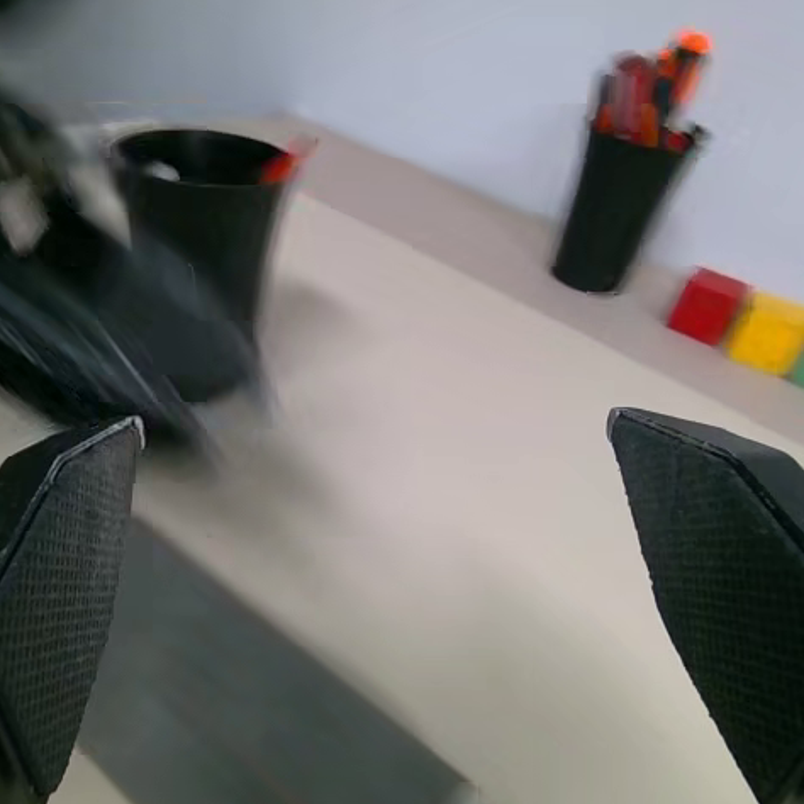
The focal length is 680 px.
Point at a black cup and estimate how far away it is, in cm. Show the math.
Pixel: (596, 253)
Opposite edges: (601, 293), (642, 146)
Size in pixels = sqrt((642 - 601)^2 + (293 - 146)^2) = 153 px
Physical size: about 11.1 cm
Distance from the camera = focal length * physical size / size in pixels = 680 * 11.1 / 153 = 49.3 cm
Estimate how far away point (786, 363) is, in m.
0.45
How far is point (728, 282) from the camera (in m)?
0.48
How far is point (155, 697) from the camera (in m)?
0.18
